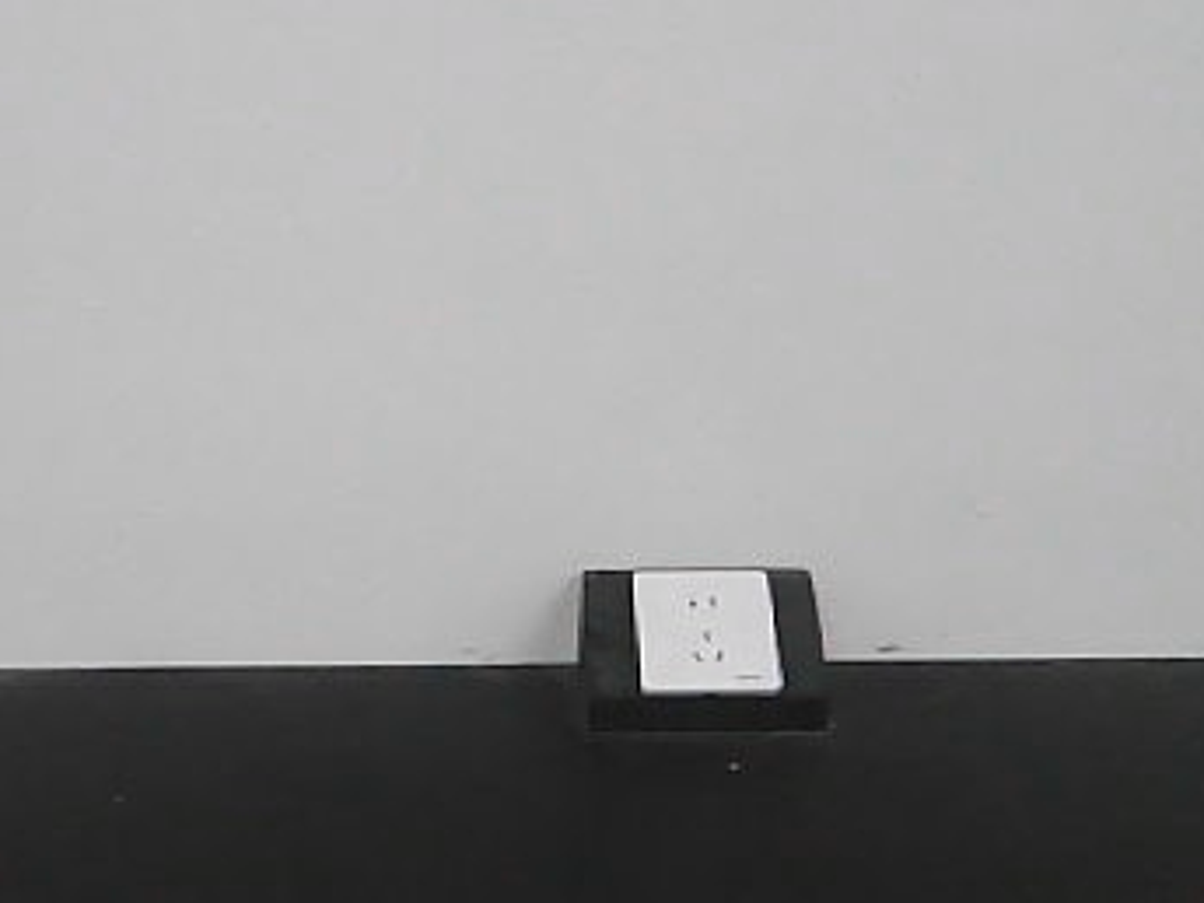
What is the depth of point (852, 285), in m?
1.03
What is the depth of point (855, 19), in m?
0.96
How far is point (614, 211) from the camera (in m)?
1.00
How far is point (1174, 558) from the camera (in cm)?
111.5
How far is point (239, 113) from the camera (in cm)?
97.7
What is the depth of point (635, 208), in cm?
100.4
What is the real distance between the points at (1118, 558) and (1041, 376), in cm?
14.2
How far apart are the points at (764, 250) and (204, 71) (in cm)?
33.7
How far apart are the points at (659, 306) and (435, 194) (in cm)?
14.8
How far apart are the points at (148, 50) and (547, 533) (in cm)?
37.1
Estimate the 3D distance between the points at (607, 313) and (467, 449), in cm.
12.1
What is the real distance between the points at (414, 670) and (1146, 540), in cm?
47.9
